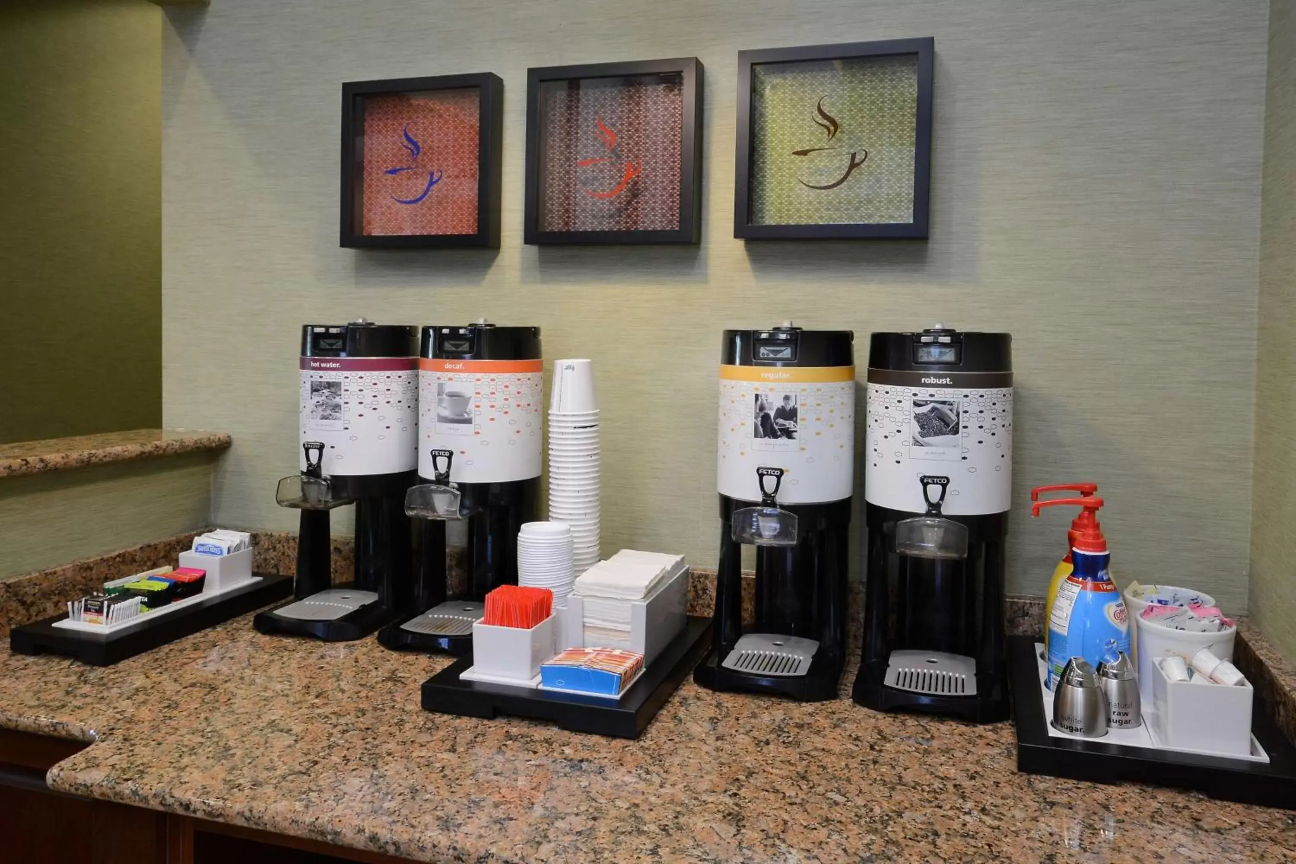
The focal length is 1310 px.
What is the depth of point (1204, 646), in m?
1.810
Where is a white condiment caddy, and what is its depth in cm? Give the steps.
Pixel: (1178, 720)
Opposite edges: (1041, 700), (1259, 741)
Span in the image = √((1259 − 1041)² + (741 − 700)²) = 222 px
Physical span ≈ 29.1 cm
Distance from the camera = focal length × physical span ÷ span in the image = 1310 × 29.1 ÷ 222 = 171.7 cm
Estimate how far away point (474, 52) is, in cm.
247.0
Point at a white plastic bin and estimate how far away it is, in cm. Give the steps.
Pixel: (651, 617)
Opposite edges: (587, 645), (687, 601)
Span in the image = √((687 − 587)² + (645 − 601)²) = 109 px
Physical span ≈ 17.2 cm
Distance from the camera = focal length × physical span ÷ span in the image = 1310 × 17.2 ÷ 109 = 206.7 cm
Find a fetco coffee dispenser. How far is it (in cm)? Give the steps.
Pixel: (936, 522)
Opposite edges: (936, 713), (940, 324)
Span in the image = √((940 − 936)² + (713 − 324)²) = 389 px
Physical span ≈ 58.5 cm
Distance from the camera = focal length × physical span ÷ span in the image = 1310 × 58.5 ÷ 389 = 197.0 cm
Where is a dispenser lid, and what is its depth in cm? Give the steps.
Pixel: (941, 351)
Opposite edges: (868, 350), (1011, 351)
Span in the image = √((1011 − 868)² + (351 − 350)²) = 143 px
Physical span ≈ 21.4 cm
Distance from the camera = focal length × physical span ÷ span in the image = 1310 × 21.4 ÷ 143 = 196.0 cm
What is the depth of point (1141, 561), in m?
2.159
